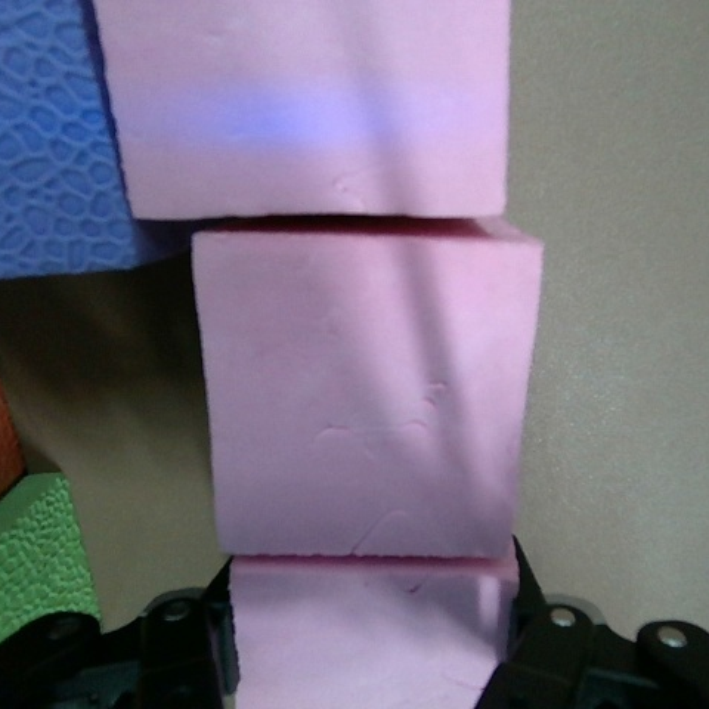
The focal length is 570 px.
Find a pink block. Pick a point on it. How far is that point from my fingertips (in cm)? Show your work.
Where the fingertips would meet: at (383, 577), depth ≈ 16.4 cm
Pink block: at (367, 343), depth ≈ 10.1 cm
Ahead = object depth - fingertip depth = 10.1 - 16.4 = -6.3 cm
Right of the fingertips ≈ 0.1 cm
Down from the fingertips ≈ -6.5 cm
Straight-line distance = sqrt(ahead^2 + right^2 + down^2) = sqrt((-6.3)^2 + 0.1^2 + (-6.5)^2) = 9.1 cm
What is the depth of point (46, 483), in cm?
16.5
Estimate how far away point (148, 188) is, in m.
0.091
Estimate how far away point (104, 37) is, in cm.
8.4
